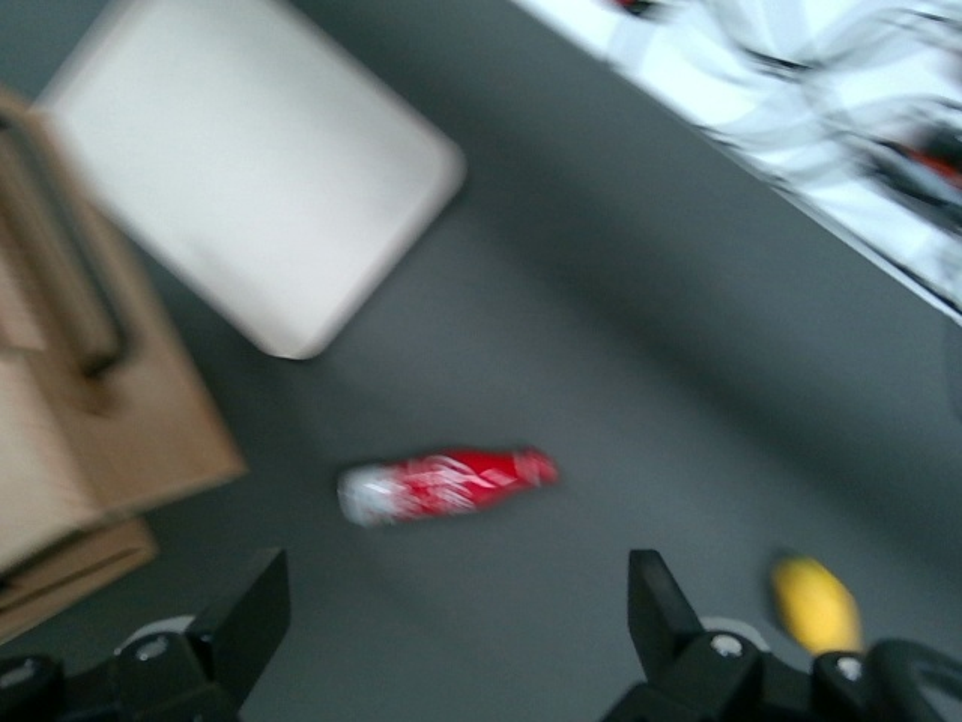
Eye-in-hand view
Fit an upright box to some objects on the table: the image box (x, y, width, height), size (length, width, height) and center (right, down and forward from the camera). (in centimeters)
- red bottle: [338, 448, 220, 78]; [21.5, 5.5, 5.0]; [-3.9, 11.5, 55.4] cm

